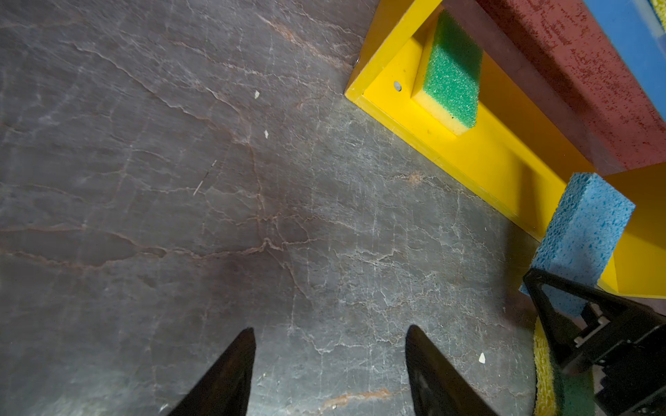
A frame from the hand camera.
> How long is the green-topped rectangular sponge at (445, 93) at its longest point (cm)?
About 11.3 cm.
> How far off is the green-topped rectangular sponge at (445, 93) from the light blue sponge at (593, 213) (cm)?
About 17.2 cm.
